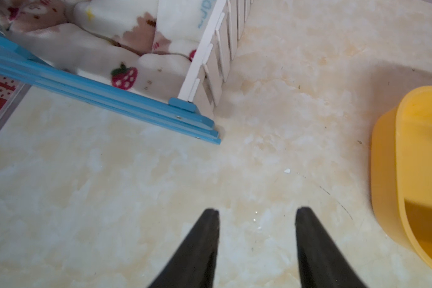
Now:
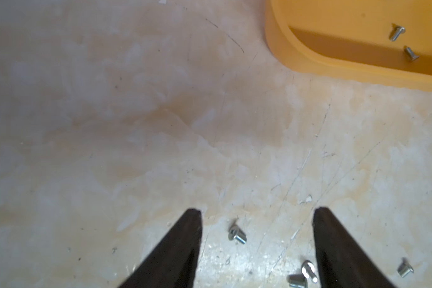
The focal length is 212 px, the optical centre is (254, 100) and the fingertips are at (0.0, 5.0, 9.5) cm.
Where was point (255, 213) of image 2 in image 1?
out of view
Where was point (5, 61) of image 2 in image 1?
[178, 221]
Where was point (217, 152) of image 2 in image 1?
out of view
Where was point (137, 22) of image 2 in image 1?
[269, 190]
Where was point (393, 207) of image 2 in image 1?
out of view
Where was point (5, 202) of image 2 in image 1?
out of view
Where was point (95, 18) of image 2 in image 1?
[239, 186]
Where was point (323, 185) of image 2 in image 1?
out of view
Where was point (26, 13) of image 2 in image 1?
[195, 182]
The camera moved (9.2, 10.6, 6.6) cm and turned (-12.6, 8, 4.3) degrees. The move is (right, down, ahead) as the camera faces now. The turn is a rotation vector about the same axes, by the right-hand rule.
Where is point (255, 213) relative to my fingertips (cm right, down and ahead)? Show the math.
Same point in image 1: out of view, so can't triangulate
Depth by eye: about 19.1 cm
Right of the camera: about 0.0 cm
Down from the camera: about 9.5 cm
From the fingertips = (right, down, depth) - fingertips = (0.0, 9.5, 19.1) - (0.0, 5.0, 9.5) = (0.0, 4.5, 9.6) cm
Would closing now pinch that exact spot? no
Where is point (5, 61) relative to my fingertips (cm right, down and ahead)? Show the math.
Same point in image 1: (178, 221)
Lens distortion: small
Without the rotation = (178, 221) rotated by (12.6, -8, -4.3) degrees = (160, 176)
Disparity in x = 160 - 5 = 155 px
Pixels from centre = 160 - 254 = -94 px
Depth = (focal length * move right - pixels from centre * move ahead) / disparity = (212 * 9.2 - (-94) * 6.6) / 155 = (1950.4 - (-620.4)) / 155 = 2570.8 / 155 = 16.6 cm
Right of the camera: about -19.7 cm
Down from the camera: about -2.9 cm
From the fingertips = (right, down, depth) - fingertips = (-19.7, -2.9, 16.6) - (0.0, 5.0, 9.5) = (-19.7, -7.9, 7.1) cm
Would closing now pinch that exact spot? no
